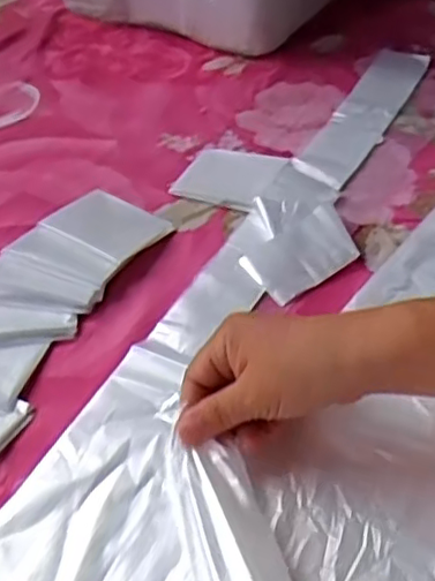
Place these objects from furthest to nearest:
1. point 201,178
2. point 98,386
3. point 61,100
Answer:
point 61,100
point 201,178
point 98,386

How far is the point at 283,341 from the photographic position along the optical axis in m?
0.362

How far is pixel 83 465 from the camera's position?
1.336 feet

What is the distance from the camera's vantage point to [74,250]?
51.0 cm

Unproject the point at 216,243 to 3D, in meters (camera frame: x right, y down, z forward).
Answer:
(-0.001, -0.035, 0.522)

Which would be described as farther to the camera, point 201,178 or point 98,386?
point 201,178

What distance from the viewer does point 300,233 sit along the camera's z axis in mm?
505

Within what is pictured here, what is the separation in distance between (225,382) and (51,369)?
13.3 centimetres

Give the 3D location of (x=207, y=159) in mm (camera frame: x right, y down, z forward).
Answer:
(-9, -110, 586)

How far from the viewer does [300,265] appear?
491 mm

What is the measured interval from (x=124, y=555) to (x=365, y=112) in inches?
16.40

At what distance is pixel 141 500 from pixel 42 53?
0.530m

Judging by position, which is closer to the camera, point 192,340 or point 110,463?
point 110,463

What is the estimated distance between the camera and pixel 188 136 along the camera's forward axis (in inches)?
24.46

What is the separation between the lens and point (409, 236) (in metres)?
0.498

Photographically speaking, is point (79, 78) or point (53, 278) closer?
point (53, 278)

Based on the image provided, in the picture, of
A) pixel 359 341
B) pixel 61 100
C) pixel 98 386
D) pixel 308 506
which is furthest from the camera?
pixel 61 100

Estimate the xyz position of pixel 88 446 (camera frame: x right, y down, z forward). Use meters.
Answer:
(-0.075, 0.090, 0.415)

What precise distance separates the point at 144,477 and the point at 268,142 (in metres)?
0.313

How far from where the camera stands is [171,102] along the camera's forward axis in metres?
0.657

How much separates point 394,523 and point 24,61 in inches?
23.28

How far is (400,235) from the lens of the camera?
0.507m

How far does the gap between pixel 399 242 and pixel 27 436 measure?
28.3cm
